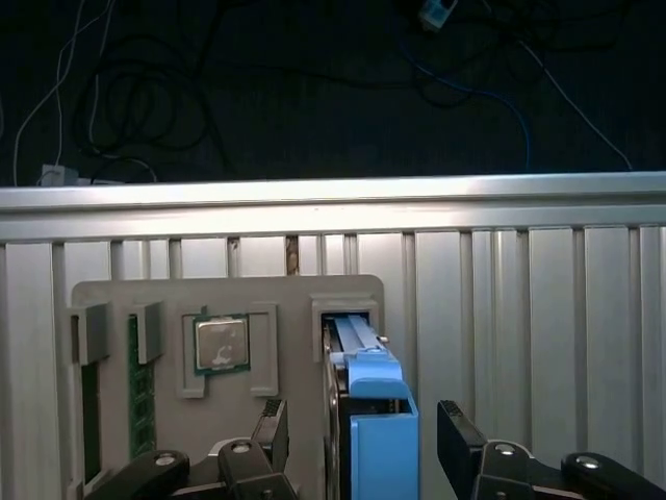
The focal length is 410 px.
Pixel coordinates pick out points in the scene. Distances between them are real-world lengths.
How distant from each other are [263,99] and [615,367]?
1.023 metres

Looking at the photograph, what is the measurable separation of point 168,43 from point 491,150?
3.006 feet

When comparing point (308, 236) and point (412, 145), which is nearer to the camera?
point (308, 236)

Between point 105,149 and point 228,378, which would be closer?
point 228,378

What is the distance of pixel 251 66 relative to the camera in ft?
3.584

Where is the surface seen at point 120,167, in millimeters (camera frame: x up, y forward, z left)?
(237, 1096, 571)

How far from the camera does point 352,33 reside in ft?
3.592

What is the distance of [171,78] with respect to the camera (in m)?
1.092

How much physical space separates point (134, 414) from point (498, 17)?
126.5 centimetres

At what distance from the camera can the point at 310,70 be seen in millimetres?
1095

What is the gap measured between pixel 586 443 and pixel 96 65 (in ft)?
4.315

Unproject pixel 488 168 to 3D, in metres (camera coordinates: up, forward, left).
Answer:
(0.236, 1.111, -0.421)

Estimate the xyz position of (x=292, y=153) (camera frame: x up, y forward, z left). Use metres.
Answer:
(0.272, 1.098, 0.107)

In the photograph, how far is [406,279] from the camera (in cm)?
28.2

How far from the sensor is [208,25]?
1089 mm

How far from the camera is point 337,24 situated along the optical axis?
1093 mm

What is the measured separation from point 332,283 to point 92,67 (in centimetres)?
116.9

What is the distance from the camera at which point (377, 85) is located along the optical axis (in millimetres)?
1100

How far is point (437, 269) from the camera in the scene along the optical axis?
11.12 inches

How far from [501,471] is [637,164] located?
1.331m

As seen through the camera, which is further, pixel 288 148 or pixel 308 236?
pixel 288 148
